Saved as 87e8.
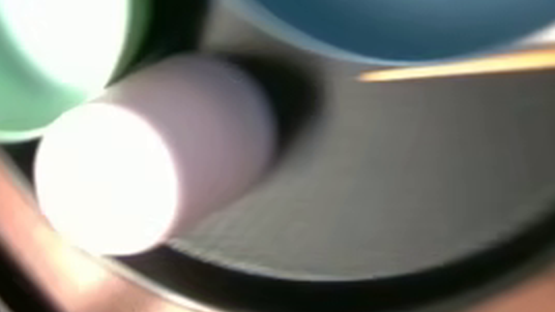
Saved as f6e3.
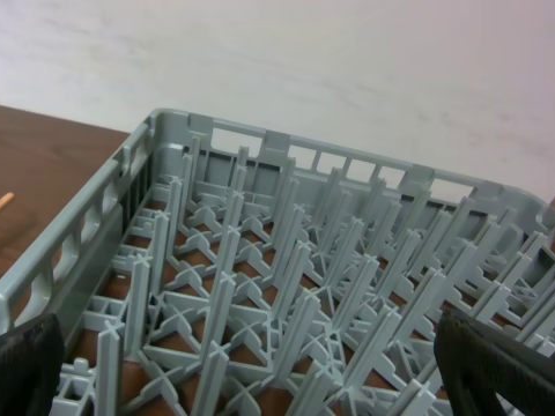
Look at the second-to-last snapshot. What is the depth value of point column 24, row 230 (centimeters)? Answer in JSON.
{"estimate_cm": 36.6}

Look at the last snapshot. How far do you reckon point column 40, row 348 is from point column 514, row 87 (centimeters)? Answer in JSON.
{"estimate_cm": 67.7}

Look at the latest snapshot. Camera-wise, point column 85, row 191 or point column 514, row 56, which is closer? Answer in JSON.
{"estimate": "point column 85, row 191"}

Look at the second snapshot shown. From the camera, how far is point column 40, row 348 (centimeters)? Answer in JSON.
{"estimate_cm": 7.9}

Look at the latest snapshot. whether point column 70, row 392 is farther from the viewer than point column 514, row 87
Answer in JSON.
{"estimate": false}

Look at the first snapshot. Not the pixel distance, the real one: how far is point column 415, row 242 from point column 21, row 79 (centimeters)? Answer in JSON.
{"estimate_cm": 20.2}

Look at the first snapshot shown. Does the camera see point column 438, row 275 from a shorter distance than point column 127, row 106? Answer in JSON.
{"estimate": false}

